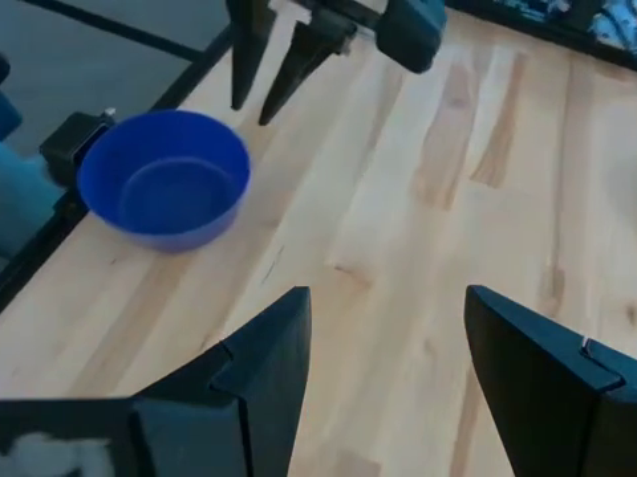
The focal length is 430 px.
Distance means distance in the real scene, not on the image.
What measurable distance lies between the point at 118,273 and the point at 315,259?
0.479 feet

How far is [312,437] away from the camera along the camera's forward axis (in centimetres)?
27.9

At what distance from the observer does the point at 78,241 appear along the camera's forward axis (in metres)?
0.343

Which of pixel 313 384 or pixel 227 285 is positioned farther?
pixel 227 285

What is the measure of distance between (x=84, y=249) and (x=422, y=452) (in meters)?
0.285

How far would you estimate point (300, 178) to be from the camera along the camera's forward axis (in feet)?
1.279

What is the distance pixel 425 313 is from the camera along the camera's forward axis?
0.330 metres

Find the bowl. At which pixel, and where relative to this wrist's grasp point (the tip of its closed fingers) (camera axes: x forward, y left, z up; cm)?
(167, 179), offset (26.7, 14.6, 6.8)

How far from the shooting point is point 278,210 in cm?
37.1

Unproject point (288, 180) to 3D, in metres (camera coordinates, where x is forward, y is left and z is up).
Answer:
(0.388, 0.026, 0.051)

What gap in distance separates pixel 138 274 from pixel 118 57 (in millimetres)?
1560

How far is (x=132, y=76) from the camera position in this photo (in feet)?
5.131

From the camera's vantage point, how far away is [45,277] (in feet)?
1.071

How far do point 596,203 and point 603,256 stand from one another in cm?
6.3

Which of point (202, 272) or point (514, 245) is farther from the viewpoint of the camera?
point (514, 245)

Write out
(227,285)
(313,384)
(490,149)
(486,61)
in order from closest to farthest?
(313,384)
(227,285)
(490,149)
(486,61)

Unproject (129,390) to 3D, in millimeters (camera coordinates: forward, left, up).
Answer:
(289, 121, -98)

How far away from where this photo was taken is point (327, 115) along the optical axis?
43.4cm
